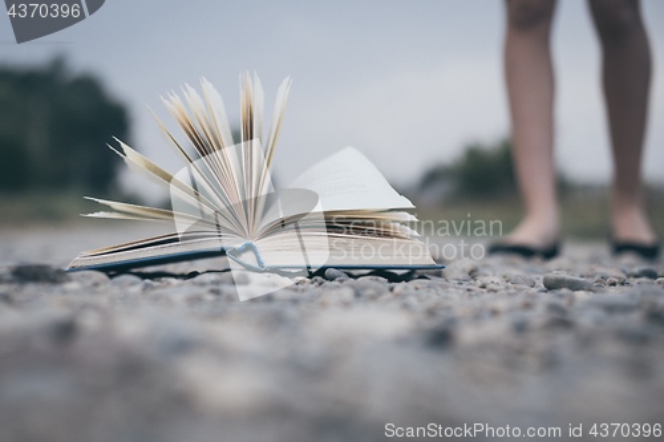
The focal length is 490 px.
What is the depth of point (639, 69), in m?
0.76
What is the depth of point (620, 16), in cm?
72.2
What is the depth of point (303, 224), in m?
0.41
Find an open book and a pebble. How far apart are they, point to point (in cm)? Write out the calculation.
Open book: pixel (254, 206), depth ≈ 40.6 cm
Pebble: pixel (39, 274), depth ≈ 38.9 cm
Gap across the image ≈ 17.6 cm
Depth gap = 40.6 - 38.9 = 1.7 cm
Straight-line distance = sqrt(gap across the image^2 + depth gap^2) = sqrt(17.6^2 + 1.7^2) = 17.7 cm
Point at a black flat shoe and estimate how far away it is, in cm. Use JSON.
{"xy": [525, 250], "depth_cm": 69.0}
